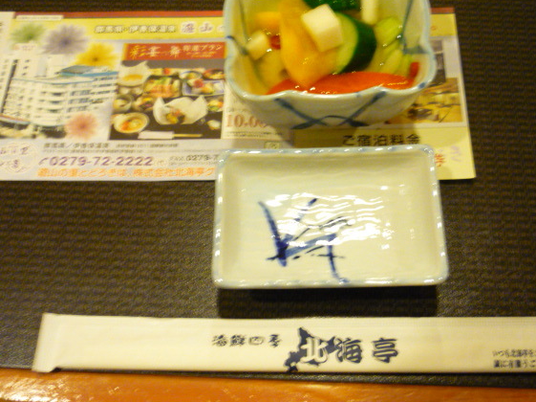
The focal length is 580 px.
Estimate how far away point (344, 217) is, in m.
0.264
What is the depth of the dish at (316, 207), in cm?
27.5
